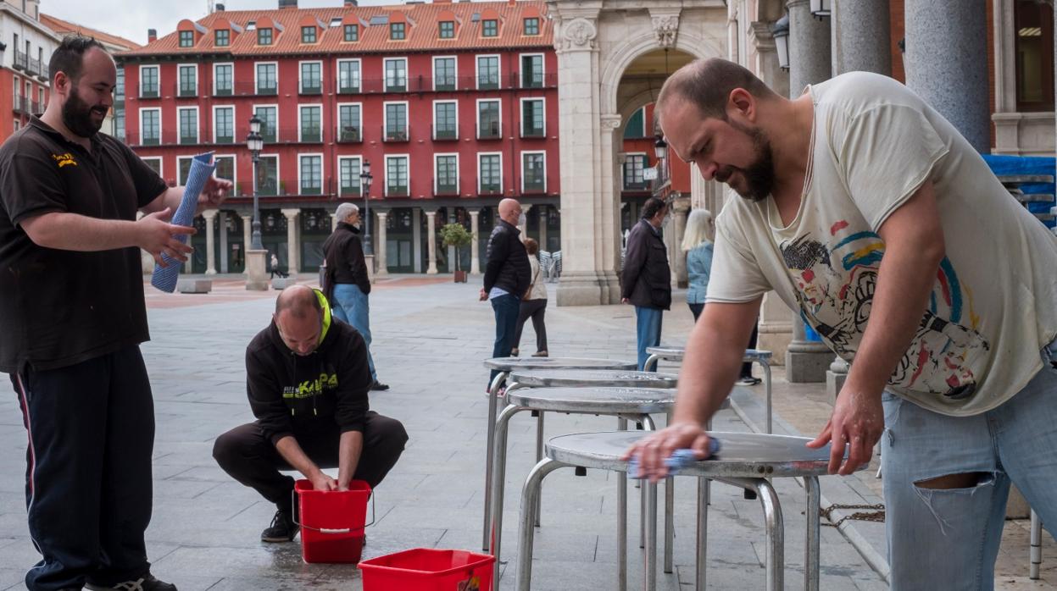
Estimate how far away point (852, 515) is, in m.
5.676
